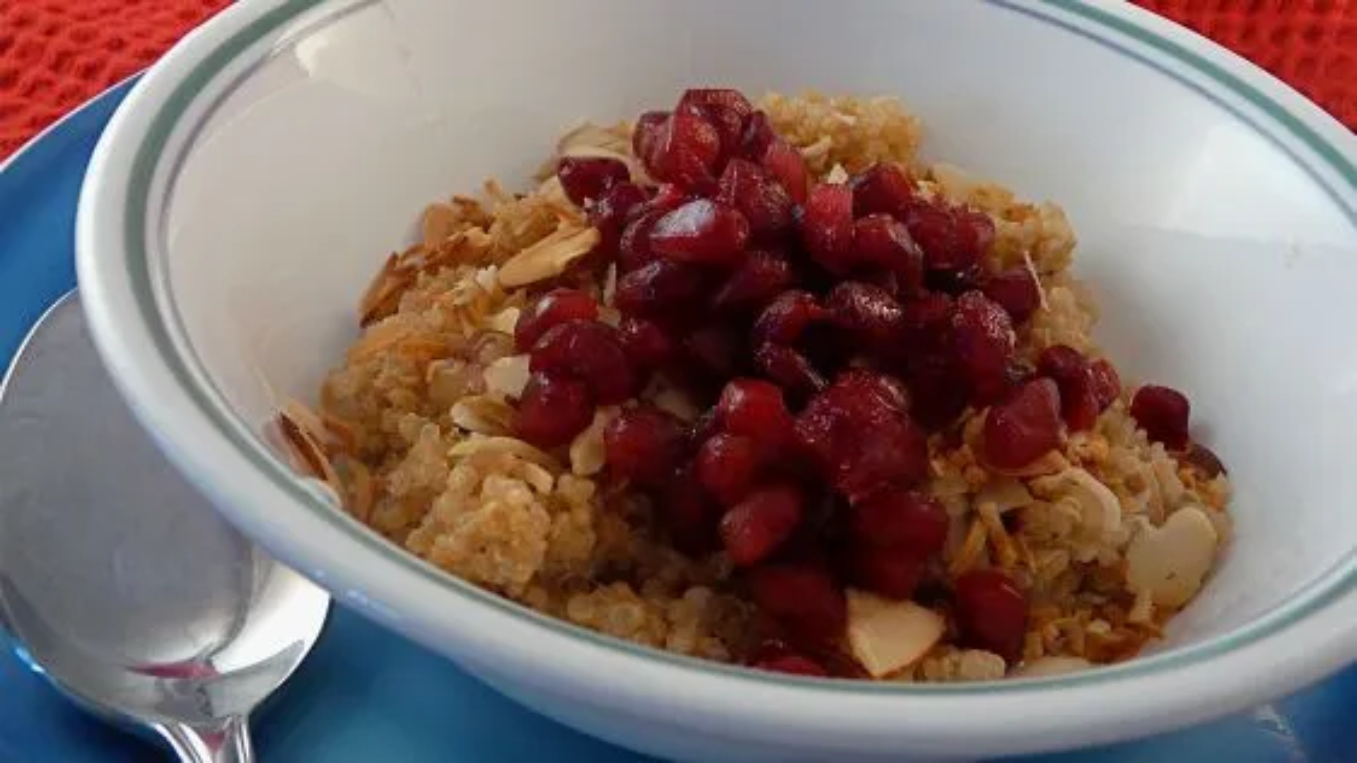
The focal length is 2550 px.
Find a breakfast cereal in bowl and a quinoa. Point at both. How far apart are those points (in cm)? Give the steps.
Breakfast cereal in bowl: pixel (773, 409), depth ≈ 26.9 cm
Quinoa: pixel (609, 537), depth ≈ 27.5 cm
Gap across the image ≈ 2.2 cm
Depth gap = 27.5 - 26.9 = 0.6 cm
Straight-line distance = √(gap across the image² + depth gap²) = √(2.2² + 0.6²) = 2.3 cm
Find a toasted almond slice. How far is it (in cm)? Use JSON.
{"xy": [549, 257], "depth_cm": 29.9}
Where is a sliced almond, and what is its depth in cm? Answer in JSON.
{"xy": [1172, 558], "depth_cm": 28.6}
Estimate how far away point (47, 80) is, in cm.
37.0
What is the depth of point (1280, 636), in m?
0.245
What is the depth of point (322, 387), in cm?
29.8
